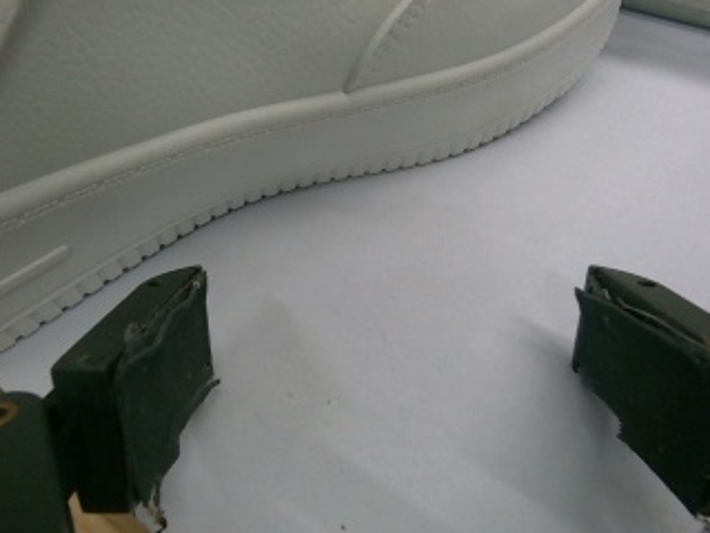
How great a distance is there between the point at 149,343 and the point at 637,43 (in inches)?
8.14

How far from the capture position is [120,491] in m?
0.064

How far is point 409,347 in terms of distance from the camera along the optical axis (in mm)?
106

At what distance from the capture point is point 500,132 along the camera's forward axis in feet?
0.484

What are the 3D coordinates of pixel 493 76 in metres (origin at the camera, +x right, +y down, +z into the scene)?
(0.037, -0.051, 0.129)

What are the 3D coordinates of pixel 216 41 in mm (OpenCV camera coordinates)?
(-26, -42, 90)

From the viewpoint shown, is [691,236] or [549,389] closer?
[549,389]

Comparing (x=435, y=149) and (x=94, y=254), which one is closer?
(x=94, y=254)

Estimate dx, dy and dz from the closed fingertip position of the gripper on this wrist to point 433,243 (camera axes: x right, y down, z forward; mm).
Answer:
(13, -12, 12)

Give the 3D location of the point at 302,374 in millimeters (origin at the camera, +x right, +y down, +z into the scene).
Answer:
(-11, 23, 102)

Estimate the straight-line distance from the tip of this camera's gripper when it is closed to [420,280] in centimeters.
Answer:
1.0

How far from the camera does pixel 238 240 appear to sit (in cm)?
12.5

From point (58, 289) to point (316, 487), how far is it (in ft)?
0.232

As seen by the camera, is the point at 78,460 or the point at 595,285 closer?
the point at 78,460

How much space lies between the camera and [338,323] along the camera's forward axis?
0.110 meters

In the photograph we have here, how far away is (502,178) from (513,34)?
1.49 inches

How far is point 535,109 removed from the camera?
0.152 meters

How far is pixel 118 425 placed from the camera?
0.061 m

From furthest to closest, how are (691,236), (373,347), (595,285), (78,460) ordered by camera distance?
1. (691,236)
2. (373,347)
3. (595,285)
4. (78,460)

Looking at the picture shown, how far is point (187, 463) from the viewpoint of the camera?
8.2 centimetres

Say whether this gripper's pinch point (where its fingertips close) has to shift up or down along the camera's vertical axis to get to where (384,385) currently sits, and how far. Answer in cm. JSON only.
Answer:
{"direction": "down", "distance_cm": 1.8}

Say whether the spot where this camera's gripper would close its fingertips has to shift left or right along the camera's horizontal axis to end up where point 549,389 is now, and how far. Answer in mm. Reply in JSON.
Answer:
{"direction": "right", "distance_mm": 33}

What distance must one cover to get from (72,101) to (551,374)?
0.349 feet

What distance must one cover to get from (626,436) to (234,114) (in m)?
0.095

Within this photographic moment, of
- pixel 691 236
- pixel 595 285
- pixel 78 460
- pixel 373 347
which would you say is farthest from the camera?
pixel 691 236

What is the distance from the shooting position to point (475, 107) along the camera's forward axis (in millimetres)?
134
